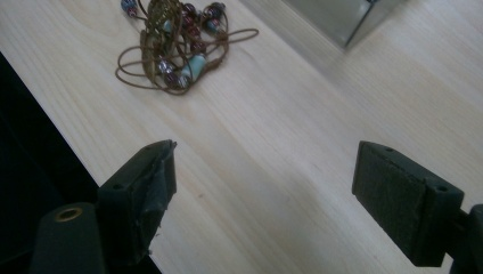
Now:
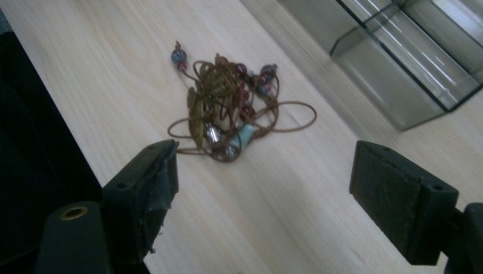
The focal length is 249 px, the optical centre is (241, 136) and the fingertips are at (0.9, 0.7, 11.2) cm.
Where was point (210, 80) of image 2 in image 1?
[155, 13]
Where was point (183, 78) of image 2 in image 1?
[134, 23]
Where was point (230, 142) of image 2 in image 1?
[182, 72]
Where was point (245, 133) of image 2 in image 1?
[196, 62]
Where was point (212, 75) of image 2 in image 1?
[156, 7]
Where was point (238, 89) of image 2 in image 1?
[186, 24]
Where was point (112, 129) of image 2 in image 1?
[67, 77]
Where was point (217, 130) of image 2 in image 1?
[169, 64]
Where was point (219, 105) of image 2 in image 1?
[167, 39]
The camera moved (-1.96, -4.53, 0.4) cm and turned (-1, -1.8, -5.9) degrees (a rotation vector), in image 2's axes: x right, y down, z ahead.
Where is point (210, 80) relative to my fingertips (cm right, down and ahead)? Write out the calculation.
Same point in image 1: (155, 13)
Lens distortion: small
With the camera's turn undone = (155, 13) rotated by (1, 1.8, 5.9) degrees = (176, 1)
Parallax in y = 1 − 80 = -79 px
Pixels from centre = 1 − 136 = -135 px
Depth = (focal length × move down − pixels from centre × move ahead) / parallax = (249 × (-4.53) − (-135) × 0.4) / (-79) = (-1127.97 − (-54)) / (-79) = -1073.97 / (-79) = 13.6 cm
Right of the camera = (x − centre x) × depth / focal length = (210 − 241) × 13.6 / 249 = -1.7 cm
Down from the camera = (y − centre y) × depth / focal length = (80 − 136) × 13.6 / 249 = -3.1 cm
From the fingertips = (right, down, depth) − fingertips = (-1.7, -3.1, 13.6) − (0.9, 0.7, 11.2) = (-2.6, -3.8, 2.4) cm
Between the fingers? no
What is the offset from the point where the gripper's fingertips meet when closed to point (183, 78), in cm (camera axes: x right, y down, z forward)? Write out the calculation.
Same point in image 1: (134, 23)
Lens distortion: small
With the camera's turn undone = (134, 23) rotated by (1, 1.8, 5.9) degrees = (155, 9)
Parallax in y = 9 − 78 = -69 px
Pixels from centre = 9 − 136 = -127 px
Depth = (focal length × move down − pixels from centre × move ahead) / parallax = (249 × (-4.53) − (-127) × 0.4) / (-69) = (-1127.97 − (-50.8)) / (-69) = -1077.17 / (-69) = 15.6 cm
Right of the camera = (x − centre x) × depth / focal length = (183 − 241) × 15.6 / 249 = -3.6 cm
Down from the camera = (y − centre y) × depth / focal length = (78 − 136) × 15.6 / 249 = -3.6 cm
From the fingertips = (right, down, depth) − fingertips = (-3.6, -3.6, 15.6) − (0.9, 0.7, 11.2) = (-4.5, -4.3, 4.4) cm
Between the fingers? no
